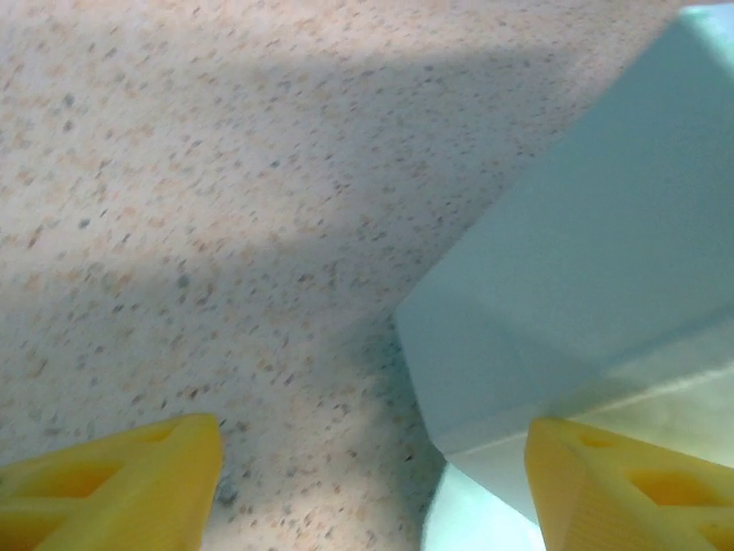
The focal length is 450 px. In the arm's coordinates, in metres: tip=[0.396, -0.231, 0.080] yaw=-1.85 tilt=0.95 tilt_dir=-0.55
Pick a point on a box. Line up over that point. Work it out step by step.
Box: pixel (596, 263)
Spot straight below the gripper: (305, 453)
Offset right in the image ≈ 0.028 m
Offset up in the image ≈ 0.028 m
Image right, in the arm's axes = (cos(yaw), sin(yaw)) = (cos(-1.85), sin(-1.85)) = (-0.276, -0.961)
Image up, in the arm's axes = (-sin(yaw), cos(yaw)) = (0.961, -0.276)
Move = offset right · image right + offset up · image up = 0.028 · (-0.276, -0.961) + 0.028 · (0.961, -0.276) = (0.019, -0.035) m
Target = tip + move = (0.396, -0.231) + (0.019, -0.035) = (0.415, -0.266) m
Distance to move = √(0.019² + (-0.035)²) = 0.040 m
Lined up before moving (within 0.02 m)? 0.040 ≥ 0.02, so no
